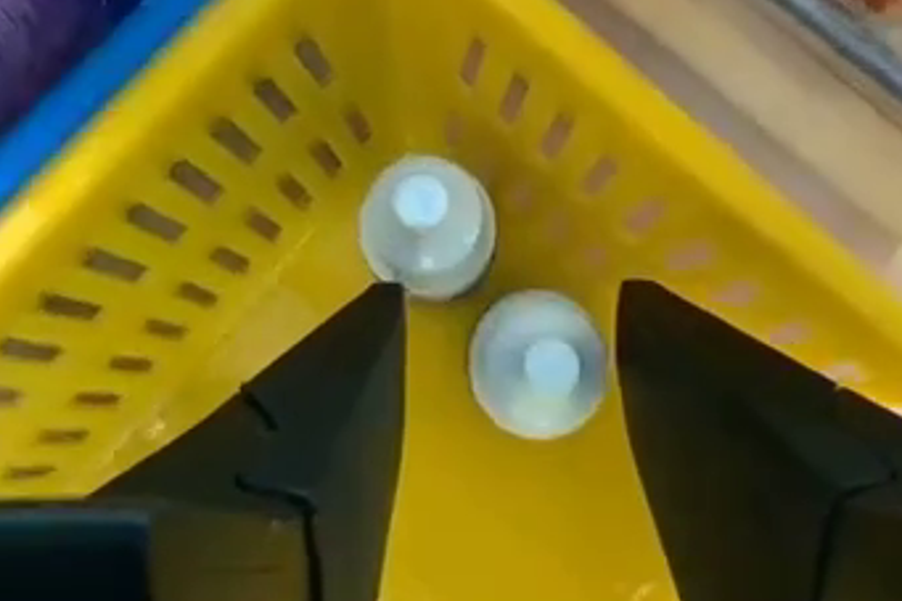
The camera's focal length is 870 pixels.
Query: The yellow basket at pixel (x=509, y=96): offset from the fingertips, in the hand frame? (in m) Positive means right and up and forward.
Result: (-0.003, 0.029, 0.005)
Query: How big is the sideways gap from the hand to the small white-capped bottle at pixel (x=427, y=215), and which way? (in m) Count right as positive.
Result: -0.013
Query: What vertical offset, in the gripper frame, lies between the small white-capped bottle at pixel (x=427, y=215) and the gripper's approach axis? (in m) Count up as positive.
Result: 0.014
